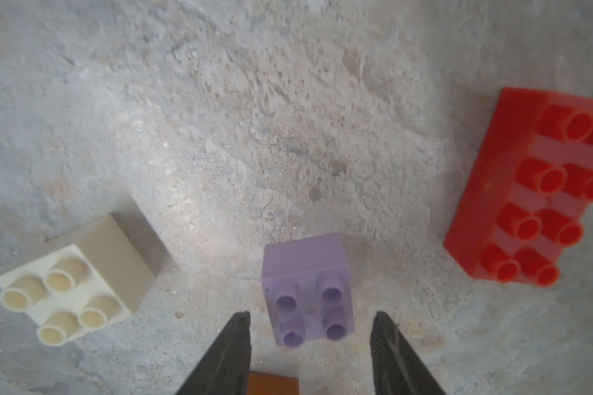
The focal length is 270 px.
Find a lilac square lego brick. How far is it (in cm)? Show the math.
Location: (305, 290)
Edge pixels: (265, 299), (350, 284)
Span in pixels = √((350 − 265)² + (299 − 284)²) = 86 px
Real span ≈ 3.1 cm
Depth = focal length × real span / span in pixels = 270 × 3.1 / 86 = 9.7 cm
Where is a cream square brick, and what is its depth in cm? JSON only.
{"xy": [74, 282], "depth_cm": 8.6}
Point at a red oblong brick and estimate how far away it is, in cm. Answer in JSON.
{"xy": [538, 187], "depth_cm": 8.5}
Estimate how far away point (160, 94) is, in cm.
9.0
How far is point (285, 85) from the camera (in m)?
0.09
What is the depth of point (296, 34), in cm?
8.6
